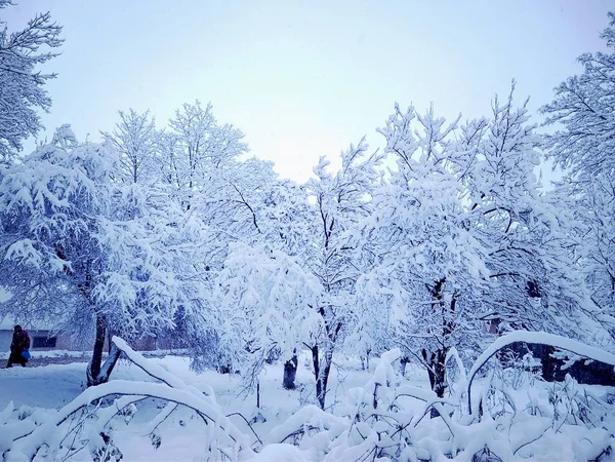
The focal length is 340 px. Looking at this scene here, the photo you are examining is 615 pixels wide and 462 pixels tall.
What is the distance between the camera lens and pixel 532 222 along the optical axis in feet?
18.0

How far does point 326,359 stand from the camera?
7.54 metres

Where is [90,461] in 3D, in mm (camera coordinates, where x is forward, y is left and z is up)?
(1688, 1062, -1127)

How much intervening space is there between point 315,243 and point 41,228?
19.4 feet

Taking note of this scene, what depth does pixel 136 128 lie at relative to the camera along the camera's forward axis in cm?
1622

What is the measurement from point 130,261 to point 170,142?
35.1 feet

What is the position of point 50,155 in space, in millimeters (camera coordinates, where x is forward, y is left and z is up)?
(7812, 5820, 1708)

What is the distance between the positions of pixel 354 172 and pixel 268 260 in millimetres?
3231

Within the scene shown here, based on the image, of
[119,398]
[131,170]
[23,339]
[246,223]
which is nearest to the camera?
[119,398]

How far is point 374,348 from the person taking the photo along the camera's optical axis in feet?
23.0

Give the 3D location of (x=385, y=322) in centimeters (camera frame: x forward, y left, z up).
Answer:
(604, -137, -161)

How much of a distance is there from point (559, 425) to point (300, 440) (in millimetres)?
1253

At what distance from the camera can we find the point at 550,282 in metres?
5.80

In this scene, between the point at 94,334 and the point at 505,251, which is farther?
the point at 94,334

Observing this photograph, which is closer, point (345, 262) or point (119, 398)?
point (119, 398)

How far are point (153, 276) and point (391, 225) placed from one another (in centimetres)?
561

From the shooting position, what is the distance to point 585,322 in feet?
18.7

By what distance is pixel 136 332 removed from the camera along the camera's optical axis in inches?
322

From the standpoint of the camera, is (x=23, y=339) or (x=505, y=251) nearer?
(x=505, y=251)

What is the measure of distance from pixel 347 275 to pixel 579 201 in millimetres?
7904

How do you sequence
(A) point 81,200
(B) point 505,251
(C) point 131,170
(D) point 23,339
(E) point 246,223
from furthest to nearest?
(C) point 131,170
(D) point 23,339
(E) point 246,223
(A) point 81,200
(B) point 505,251

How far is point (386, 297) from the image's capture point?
5.72 metres

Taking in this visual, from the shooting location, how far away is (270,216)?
8.77 meters
